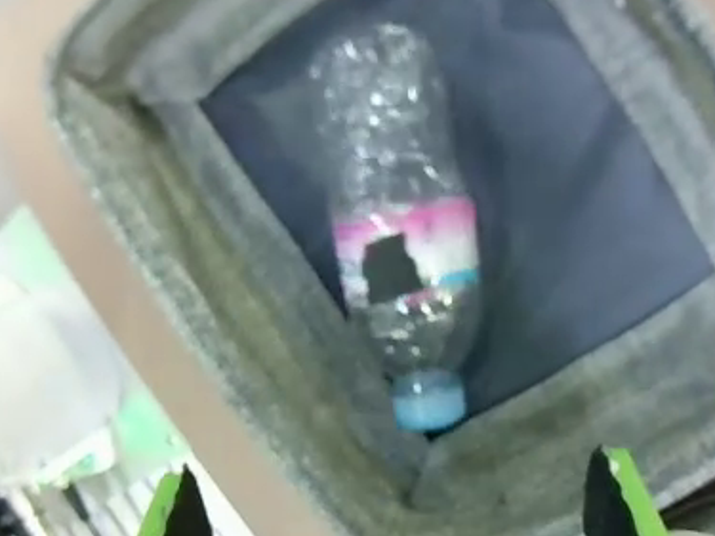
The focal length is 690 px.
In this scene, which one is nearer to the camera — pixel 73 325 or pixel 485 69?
pixel 485 69

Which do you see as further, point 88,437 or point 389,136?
point 88,437

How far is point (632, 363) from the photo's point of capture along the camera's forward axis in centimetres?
30.2

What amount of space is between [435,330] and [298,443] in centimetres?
7.4

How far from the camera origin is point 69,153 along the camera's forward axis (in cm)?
26.8

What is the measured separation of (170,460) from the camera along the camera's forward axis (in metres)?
0.54

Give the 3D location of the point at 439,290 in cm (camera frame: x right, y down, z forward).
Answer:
(3.2, 0.9, 27.2)

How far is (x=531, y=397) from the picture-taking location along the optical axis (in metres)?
0.32

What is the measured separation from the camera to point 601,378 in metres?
0.31

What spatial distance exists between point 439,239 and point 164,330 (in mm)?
173

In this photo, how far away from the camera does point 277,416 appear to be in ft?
0.93

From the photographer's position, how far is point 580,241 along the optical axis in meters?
0.30

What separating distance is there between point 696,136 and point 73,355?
44.8cm

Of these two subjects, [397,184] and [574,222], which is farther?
[574,222]

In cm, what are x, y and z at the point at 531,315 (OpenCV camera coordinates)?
(7.9, 2.1, 31.3)

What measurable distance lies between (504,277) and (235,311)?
0.12m

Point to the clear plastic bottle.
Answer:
[407,271]

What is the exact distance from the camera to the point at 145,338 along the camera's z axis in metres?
0.37
